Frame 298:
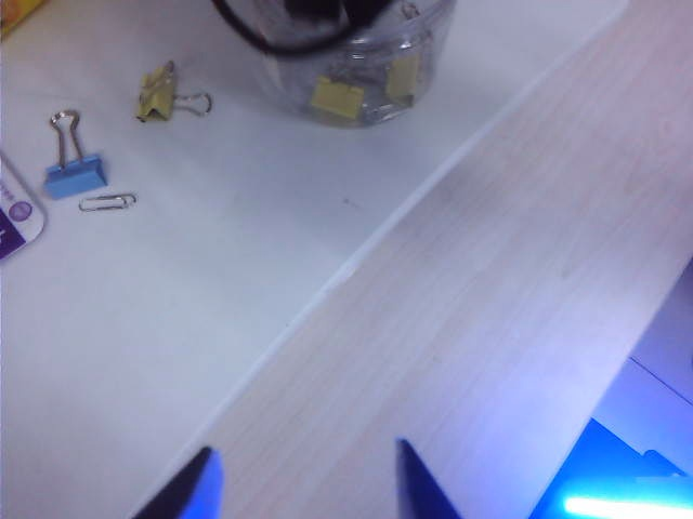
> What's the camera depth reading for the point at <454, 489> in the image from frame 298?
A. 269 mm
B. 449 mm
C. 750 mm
A.
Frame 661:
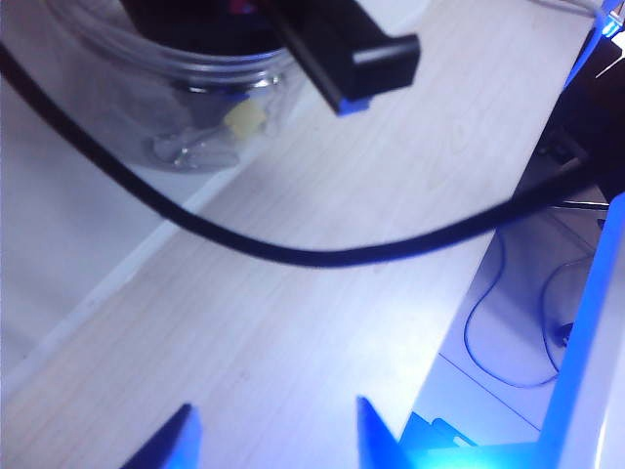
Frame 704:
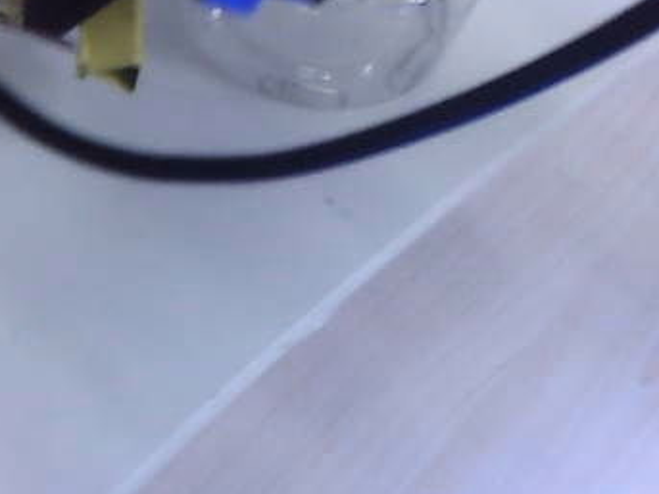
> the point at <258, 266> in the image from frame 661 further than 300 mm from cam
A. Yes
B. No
B.
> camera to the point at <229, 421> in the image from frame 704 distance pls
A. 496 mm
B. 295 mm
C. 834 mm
B.
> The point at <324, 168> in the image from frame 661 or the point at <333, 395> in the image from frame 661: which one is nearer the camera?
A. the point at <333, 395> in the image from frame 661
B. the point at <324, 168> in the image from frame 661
A.
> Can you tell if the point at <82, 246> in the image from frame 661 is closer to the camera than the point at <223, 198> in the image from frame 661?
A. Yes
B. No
A.
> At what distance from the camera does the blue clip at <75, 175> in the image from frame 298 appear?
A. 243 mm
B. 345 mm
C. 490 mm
A.
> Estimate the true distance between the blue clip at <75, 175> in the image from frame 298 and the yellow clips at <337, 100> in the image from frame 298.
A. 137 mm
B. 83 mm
A.
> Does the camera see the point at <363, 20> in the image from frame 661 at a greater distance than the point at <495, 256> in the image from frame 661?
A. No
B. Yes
A.
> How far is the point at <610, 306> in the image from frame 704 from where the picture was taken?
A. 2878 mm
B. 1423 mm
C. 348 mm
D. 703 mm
C.
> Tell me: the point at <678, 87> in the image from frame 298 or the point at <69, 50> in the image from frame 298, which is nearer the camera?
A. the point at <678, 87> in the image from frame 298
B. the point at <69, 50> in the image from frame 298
B.
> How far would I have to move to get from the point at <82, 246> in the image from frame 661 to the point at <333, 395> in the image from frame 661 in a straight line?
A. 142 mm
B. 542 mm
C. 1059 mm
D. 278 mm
A.
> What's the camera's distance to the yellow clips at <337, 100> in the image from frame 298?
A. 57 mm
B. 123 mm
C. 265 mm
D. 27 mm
C.
